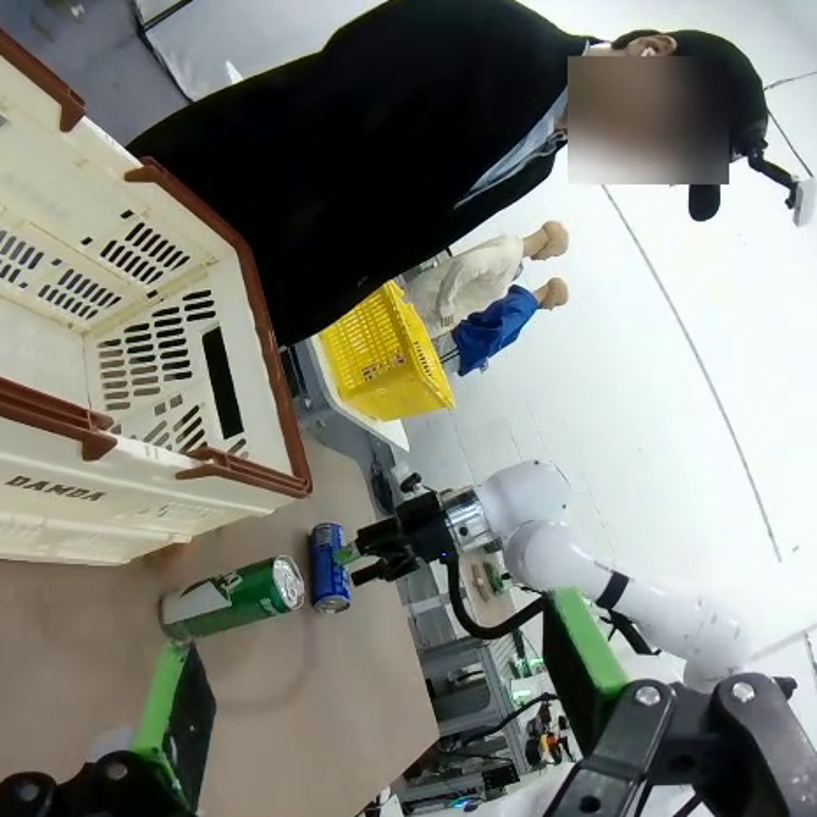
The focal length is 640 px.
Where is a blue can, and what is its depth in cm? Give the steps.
Location: (331, 570)
Edge pixels: (328, 524), (332, 612)
Apparent span = sqrt((332 - 328)^2 + (612 - 524)^2) = 88 px
Actual span ≈ 13.2 cm
Depth = focal length * actual span / apparent span = 640 * 13.2 / 88 = 96.0 cm
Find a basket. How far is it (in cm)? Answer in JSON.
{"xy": [43, 417], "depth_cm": 25.1}
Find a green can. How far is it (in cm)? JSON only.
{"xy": [232, 600], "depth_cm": 54.9}
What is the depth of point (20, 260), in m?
0.48
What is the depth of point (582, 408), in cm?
429.1
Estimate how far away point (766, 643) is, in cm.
340.0
